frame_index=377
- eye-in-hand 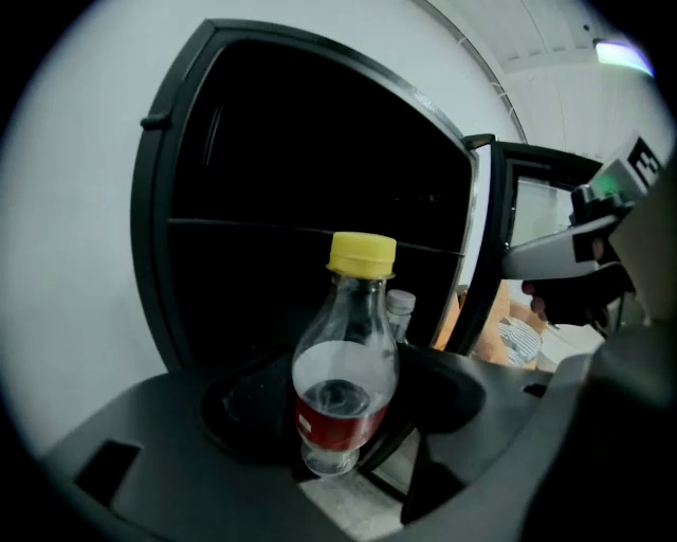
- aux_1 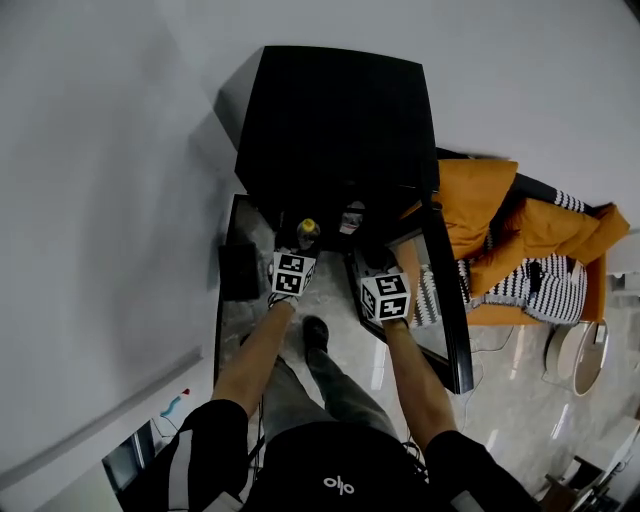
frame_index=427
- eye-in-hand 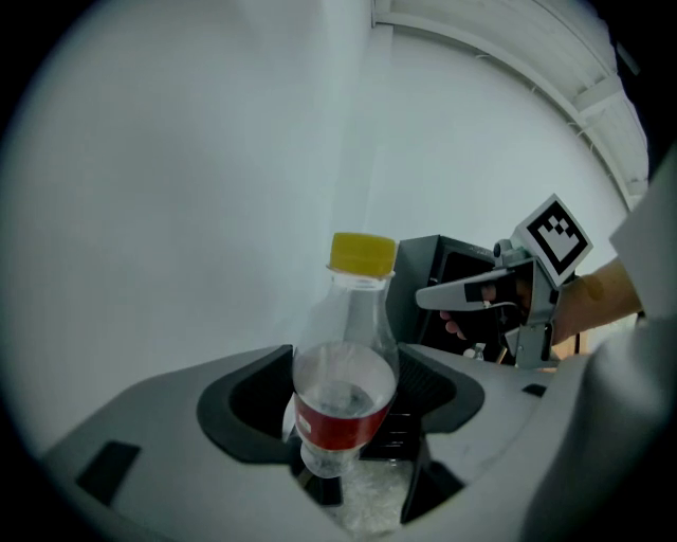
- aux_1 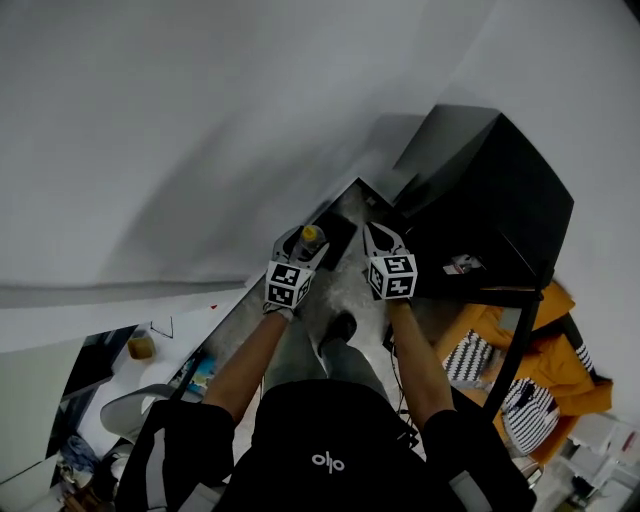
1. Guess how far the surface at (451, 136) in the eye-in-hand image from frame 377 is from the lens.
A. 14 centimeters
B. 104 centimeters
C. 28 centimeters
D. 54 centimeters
A. 14 centimeters
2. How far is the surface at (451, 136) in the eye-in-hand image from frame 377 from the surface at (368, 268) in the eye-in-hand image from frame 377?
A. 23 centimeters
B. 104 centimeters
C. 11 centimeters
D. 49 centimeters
A. 23 centimeters
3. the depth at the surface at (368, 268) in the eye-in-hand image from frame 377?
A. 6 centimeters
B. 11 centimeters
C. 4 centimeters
A. 6 centimeters
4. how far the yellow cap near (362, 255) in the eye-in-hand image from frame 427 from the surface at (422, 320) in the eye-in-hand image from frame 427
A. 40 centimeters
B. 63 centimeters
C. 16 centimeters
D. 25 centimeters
A. 40 centimeters
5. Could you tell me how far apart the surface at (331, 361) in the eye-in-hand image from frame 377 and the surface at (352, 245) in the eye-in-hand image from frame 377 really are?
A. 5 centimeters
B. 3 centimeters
A. 5 centimeters
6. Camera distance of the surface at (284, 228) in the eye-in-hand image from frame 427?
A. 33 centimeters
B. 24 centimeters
A. 33 centimeters
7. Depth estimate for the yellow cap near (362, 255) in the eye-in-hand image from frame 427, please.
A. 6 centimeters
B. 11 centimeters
A. 6 centimeters
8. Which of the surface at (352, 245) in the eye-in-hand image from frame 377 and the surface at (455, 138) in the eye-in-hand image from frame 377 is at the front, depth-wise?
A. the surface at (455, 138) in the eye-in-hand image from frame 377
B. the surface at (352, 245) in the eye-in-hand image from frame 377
B. the surface at (352, 245) in the eye-in-hand image from frame 377
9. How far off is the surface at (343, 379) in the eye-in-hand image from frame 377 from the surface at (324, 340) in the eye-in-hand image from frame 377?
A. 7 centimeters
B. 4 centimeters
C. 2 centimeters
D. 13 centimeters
C. 2 centimeters
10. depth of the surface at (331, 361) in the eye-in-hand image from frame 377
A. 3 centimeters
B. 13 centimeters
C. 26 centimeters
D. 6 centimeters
D. 6 centimeters
